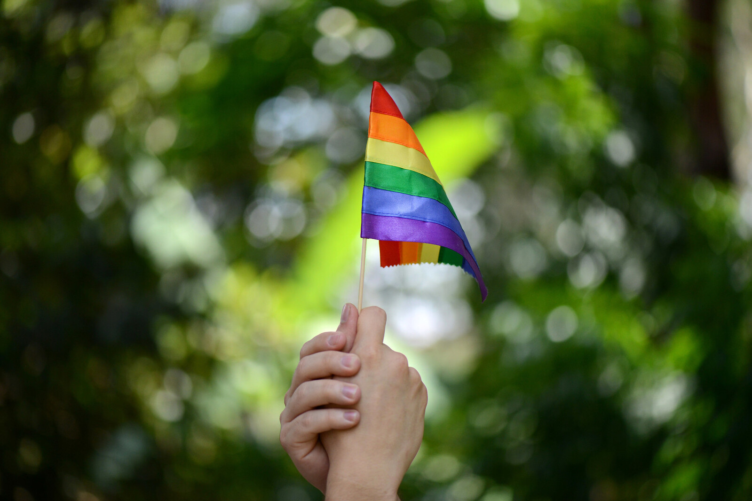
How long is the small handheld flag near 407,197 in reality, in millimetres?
219 mm

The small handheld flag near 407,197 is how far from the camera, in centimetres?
60.7 cm

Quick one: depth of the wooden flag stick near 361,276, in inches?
22.8 in

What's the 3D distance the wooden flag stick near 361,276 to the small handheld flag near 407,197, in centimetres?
8.6 cm

